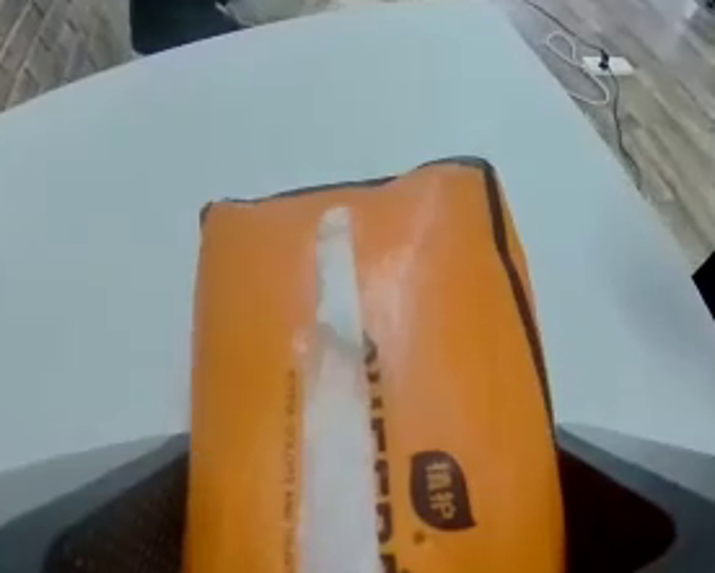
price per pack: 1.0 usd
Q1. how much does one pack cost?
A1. one pack costs 1.0 usd.

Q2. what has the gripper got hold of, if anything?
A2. looks like an orange tissue pack

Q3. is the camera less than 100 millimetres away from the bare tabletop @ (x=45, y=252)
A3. No

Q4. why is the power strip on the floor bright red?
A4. it's white, not red

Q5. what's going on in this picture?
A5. an orange tissue pack with a white strip showing through its opening is in front of the camera, over a white table, with a wood-look floor and some cables behind.

